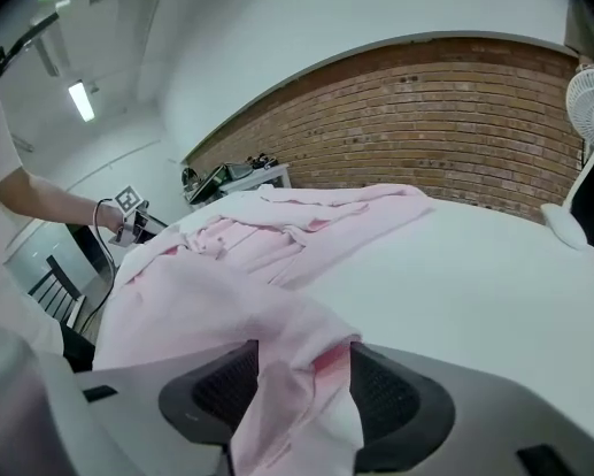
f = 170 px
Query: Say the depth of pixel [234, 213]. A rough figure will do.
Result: That's 44cm.
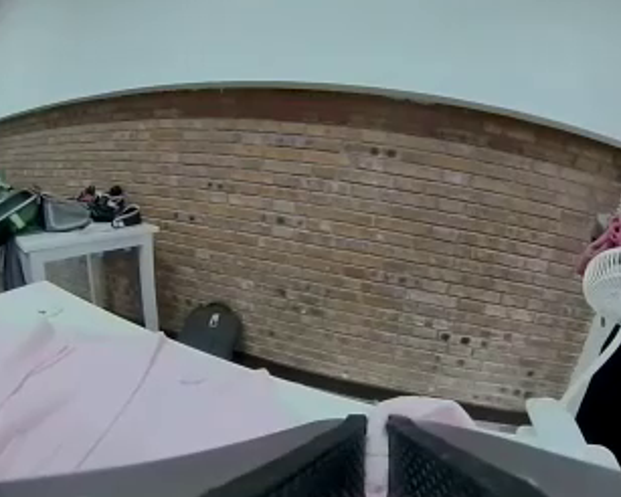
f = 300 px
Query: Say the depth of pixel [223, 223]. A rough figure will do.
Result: That's 153cm.
